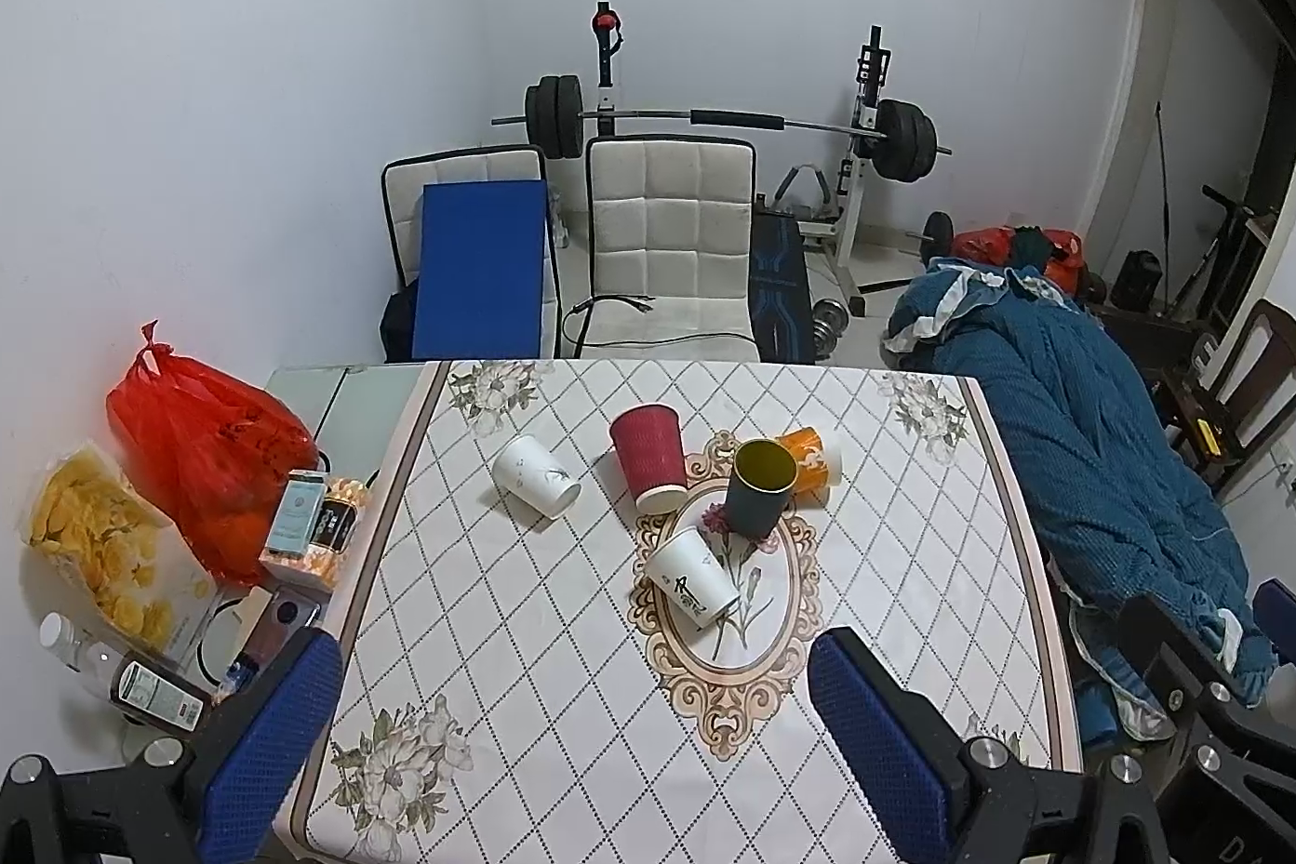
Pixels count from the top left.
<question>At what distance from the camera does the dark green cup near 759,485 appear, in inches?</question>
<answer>23.7 inches</answer>
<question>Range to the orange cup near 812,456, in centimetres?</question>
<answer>61.0 centimetres</answer>
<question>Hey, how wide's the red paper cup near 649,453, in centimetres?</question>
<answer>7.3 centimetres</answer>
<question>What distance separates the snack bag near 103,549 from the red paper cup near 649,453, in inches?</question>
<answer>24.3 inches</answer>
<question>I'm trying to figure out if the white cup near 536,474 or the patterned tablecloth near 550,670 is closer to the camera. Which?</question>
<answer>the patterned tablecloth</answer>
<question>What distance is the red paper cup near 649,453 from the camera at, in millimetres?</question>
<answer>635 millimetres</answer>
